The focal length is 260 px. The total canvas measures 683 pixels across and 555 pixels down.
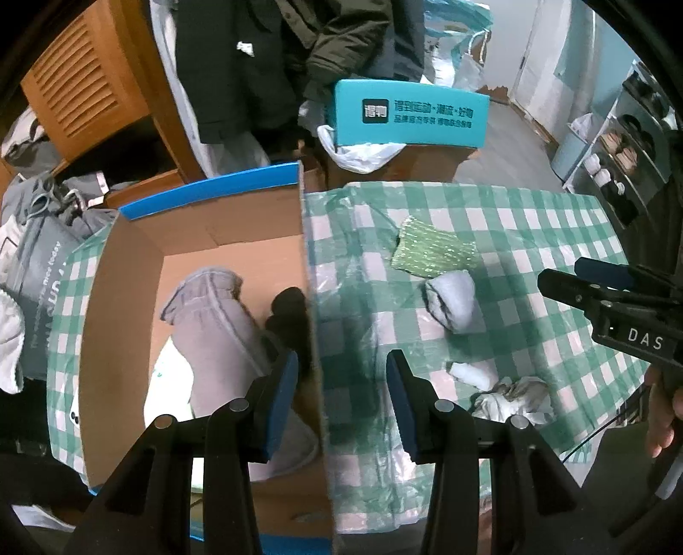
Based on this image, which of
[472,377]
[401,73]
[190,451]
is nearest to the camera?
[190,451]

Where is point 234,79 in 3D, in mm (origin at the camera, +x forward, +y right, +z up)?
(353, -202, 400)

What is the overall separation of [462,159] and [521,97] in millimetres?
1427

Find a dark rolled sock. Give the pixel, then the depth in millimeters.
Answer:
[288, 314], 245 millimeters

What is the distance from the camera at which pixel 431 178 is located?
0.599 meters

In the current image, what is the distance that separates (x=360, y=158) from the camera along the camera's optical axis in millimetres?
460

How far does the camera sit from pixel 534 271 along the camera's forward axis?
0.303 meters

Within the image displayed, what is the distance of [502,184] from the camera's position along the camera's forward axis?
86.5 cm

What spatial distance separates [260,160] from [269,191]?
23.38 inches

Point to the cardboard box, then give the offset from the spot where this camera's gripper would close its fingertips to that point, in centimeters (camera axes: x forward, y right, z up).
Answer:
(128, 308), offset (9.5, -24.1, 1.2)

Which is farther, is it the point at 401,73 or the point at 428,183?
the point at 401,73

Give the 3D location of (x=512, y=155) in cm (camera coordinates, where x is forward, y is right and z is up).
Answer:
(96.1, 84.8, 64.9)

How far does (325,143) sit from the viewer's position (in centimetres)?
45.5

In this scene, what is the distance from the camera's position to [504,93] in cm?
115.5

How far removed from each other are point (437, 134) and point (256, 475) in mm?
626

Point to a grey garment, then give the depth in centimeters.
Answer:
[214, 337], 21.1 centimeters

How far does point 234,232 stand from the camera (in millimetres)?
289

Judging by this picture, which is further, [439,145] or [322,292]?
[439,145]

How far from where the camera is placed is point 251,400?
0.079 meters

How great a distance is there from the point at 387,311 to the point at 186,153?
0.722m
